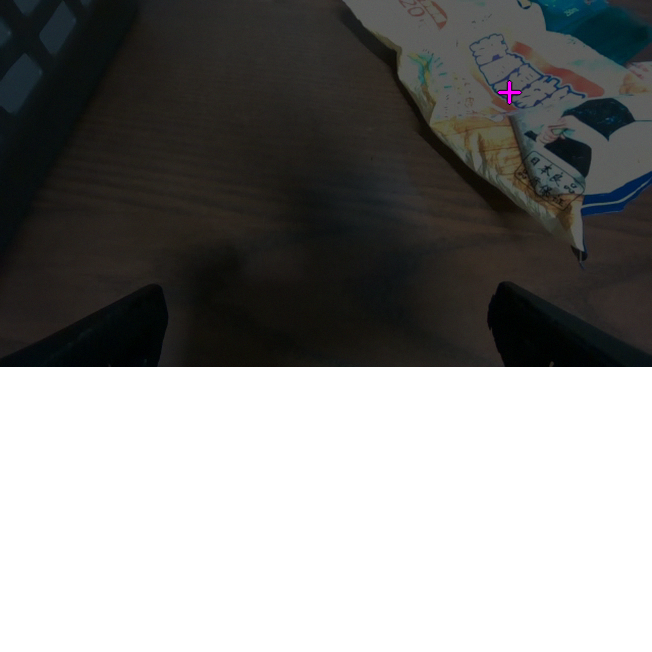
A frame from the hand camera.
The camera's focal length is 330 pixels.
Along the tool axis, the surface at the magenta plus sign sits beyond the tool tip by 12.9cm.
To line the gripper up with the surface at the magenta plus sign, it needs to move 10.8cm to the right.
